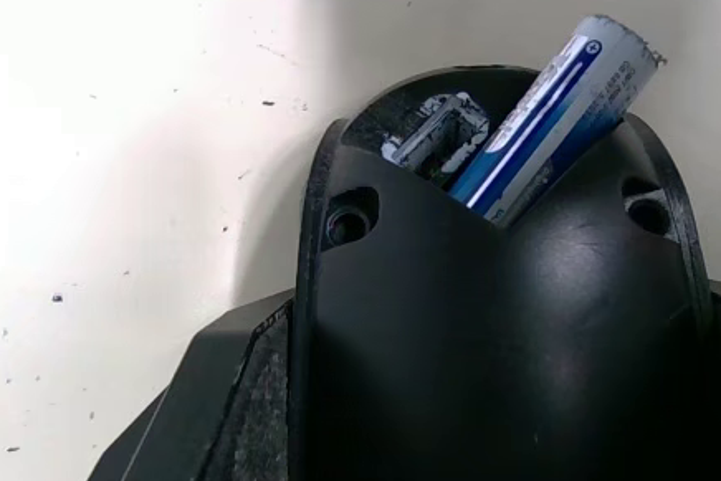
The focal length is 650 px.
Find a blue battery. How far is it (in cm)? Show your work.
Location: (581, 98)
Edge pixels: (523, 98), (586, 148)
Apparent size = √((586 - 523)² + (148 - 98)²) = 80 px
Physical size ≈ 1.2 cm
Distance from the camera = focal length · physical size / apparent size = 650 · 1.2 / 80 = 9.8 cm
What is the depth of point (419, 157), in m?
0.094
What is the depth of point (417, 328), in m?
0.081
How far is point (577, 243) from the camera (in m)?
0.086
